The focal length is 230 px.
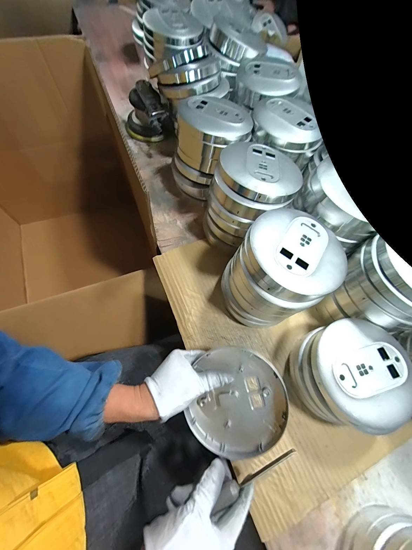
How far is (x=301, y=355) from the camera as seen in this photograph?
1.138ft

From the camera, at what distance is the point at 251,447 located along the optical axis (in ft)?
0.975

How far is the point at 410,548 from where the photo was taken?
25.2cm

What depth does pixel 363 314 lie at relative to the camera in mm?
350

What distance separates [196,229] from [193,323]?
196 mm

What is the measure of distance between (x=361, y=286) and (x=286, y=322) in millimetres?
132

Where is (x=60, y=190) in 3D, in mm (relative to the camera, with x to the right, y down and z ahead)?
(-537, -312, 840)

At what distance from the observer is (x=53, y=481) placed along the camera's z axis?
0.219 metres

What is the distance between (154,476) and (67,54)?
84.1cm

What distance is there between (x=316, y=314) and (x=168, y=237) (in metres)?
0.322

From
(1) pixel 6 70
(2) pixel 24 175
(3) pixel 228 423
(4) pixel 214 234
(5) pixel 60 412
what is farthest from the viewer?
(2) pixel 24 175

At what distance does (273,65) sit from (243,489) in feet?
2.376

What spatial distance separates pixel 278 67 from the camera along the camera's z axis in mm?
469

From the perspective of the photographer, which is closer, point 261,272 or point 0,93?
point 261,272

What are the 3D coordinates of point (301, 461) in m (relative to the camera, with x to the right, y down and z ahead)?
(0.140, 0.271, 0.330)

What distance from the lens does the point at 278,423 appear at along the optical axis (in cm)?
29.3

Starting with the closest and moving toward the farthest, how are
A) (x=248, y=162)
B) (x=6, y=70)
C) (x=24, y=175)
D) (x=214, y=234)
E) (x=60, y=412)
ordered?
(x=60, y=412)
(x=248, y=162)
(x=214, y=234)
(x=6, y=70)
(x=24, y=175)

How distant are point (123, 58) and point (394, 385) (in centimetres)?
108.9

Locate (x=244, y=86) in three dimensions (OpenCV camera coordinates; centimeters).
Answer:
(8.1, -39.5, 47.7)

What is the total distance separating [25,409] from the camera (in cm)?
25.1

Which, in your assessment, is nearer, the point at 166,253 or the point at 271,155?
the point at 271,155

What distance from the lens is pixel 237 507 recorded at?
0.261 m

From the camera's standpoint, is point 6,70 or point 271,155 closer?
point 271,155
